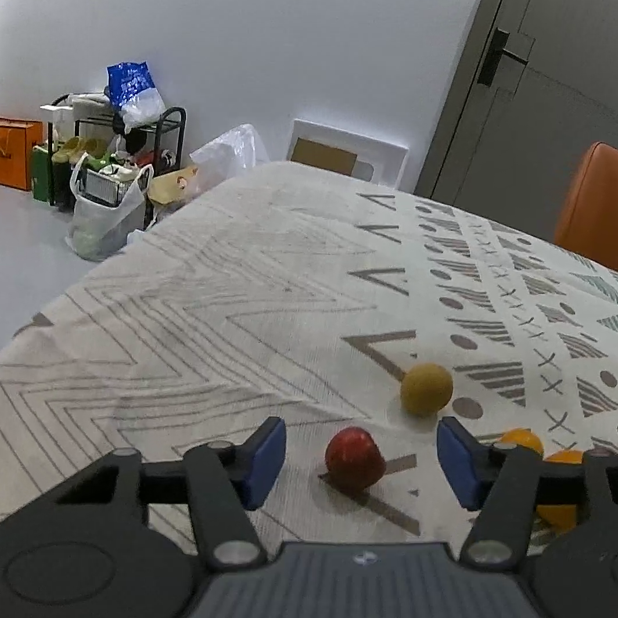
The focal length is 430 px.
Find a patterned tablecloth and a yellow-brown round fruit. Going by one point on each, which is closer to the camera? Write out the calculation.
Patterned tablecloth: at (229, 308), depth: about 23.1 cm
Yellow-brown round fruit: at (427, 390), depth: about 20.7 cm
Comparison: 20.7 < 23.1
Answer: yellow-brown round fruit
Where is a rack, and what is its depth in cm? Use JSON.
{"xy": [161, 137], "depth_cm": 141.5}
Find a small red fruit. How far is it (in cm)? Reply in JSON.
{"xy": [355, 458], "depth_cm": 16.0}
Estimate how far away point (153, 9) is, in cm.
126.3
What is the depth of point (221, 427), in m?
0.171
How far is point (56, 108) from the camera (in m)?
1.281
